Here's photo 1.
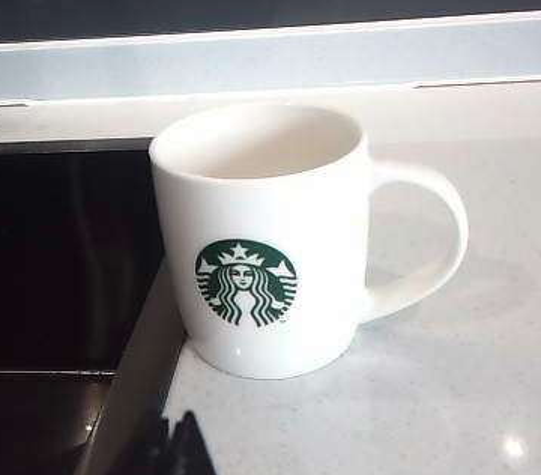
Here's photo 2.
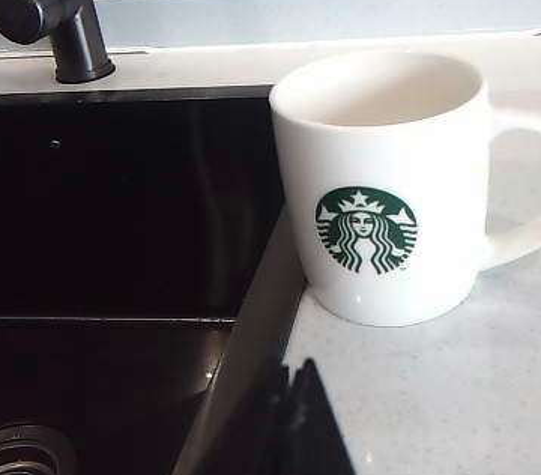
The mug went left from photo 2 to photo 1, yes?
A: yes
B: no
A

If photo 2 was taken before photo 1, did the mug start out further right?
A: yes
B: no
A

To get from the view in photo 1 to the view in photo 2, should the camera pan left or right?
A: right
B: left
B

